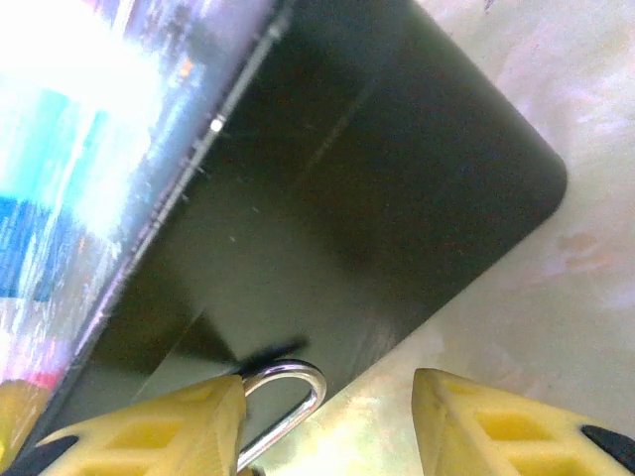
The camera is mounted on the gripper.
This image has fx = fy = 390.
the padlock located at <299, 368> lateral displacement from the jaws = Left: 0.7 cm
Wrist image vertical direction from the gripper axis for the painted tin located at <377, 198> = Up
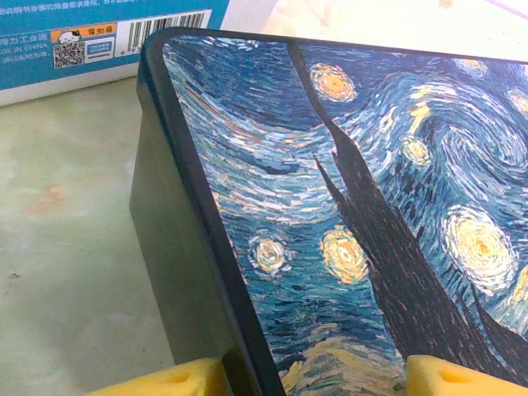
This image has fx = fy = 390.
the starry lid located at <387, 211> lateral displacement from the jaws = Right: 2.1 cm
Wrist image vertical direction from the gripper axis for the starry lid located at <387, 211> = Up
